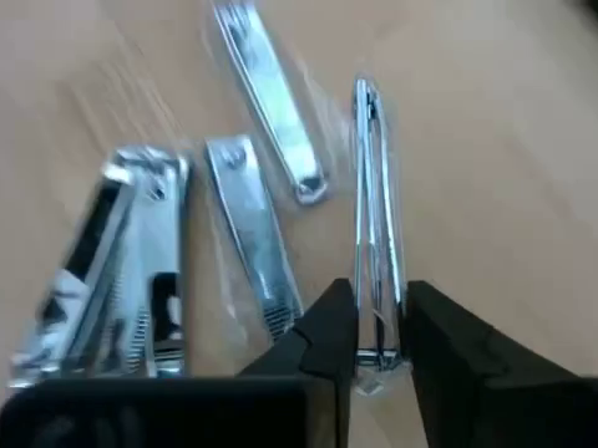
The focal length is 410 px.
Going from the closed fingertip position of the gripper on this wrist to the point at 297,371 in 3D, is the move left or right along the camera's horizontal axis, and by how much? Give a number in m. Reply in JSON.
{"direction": "left", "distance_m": 0.021}

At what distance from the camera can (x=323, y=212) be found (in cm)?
13.6

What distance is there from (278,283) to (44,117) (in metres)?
0.102

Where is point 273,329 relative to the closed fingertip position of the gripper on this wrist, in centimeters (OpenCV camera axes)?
(-2.8, 1.3, 1.5)

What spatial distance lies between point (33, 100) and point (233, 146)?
0.076 m

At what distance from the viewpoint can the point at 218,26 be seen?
154mm

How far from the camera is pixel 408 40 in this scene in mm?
151

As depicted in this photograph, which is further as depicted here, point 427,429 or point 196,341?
point 196,341

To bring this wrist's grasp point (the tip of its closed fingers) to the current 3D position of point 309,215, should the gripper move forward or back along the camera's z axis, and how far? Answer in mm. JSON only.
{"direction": "forward", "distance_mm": 28}

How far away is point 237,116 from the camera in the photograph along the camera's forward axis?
0.145m

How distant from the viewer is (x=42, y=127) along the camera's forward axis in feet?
0.481

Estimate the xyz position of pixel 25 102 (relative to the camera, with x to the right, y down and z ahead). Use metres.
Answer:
(-0.095, -0.043, 0.149)

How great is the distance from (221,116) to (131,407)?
0.122 metres

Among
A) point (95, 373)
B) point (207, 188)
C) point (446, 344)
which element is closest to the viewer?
point (446, 344)

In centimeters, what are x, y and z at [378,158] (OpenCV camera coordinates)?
(2.8, -2.3, 14.0)

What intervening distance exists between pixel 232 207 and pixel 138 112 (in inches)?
2.08

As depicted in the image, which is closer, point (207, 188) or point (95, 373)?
point (95, 373)

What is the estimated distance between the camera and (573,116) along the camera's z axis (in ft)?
0.462

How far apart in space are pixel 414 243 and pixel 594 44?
11.1 centimetres

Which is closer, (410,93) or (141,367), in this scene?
(141,367)

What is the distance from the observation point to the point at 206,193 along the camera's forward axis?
138 millimetres

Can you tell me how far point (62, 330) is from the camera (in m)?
0.121

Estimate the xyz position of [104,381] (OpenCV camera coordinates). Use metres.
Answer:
(-0.017, 0.014, 0.037)

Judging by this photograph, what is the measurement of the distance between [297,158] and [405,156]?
0.039m

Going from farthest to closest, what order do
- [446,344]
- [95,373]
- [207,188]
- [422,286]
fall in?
[207,188]
[95,373]
[422,286]
[446,344]

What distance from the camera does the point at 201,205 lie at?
13.7 cm

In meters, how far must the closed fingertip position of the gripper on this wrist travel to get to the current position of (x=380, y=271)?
0.021
